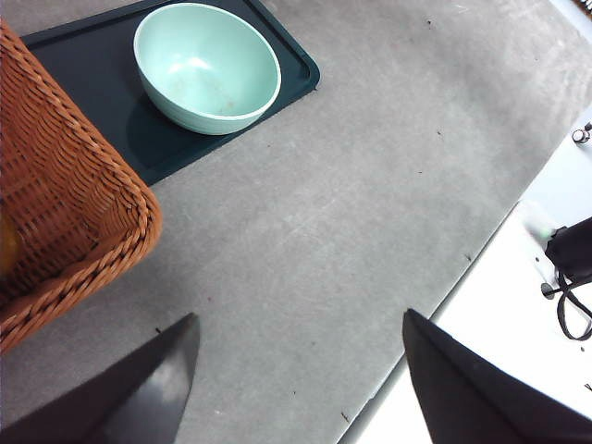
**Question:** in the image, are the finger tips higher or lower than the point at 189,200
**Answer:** Lower.

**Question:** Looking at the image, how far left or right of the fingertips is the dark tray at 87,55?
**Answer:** 190 mm left.

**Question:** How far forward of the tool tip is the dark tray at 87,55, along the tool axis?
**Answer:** 293 mm.

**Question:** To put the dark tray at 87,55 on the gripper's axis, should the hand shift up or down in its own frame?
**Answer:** Up.

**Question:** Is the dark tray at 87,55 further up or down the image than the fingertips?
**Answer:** Up.

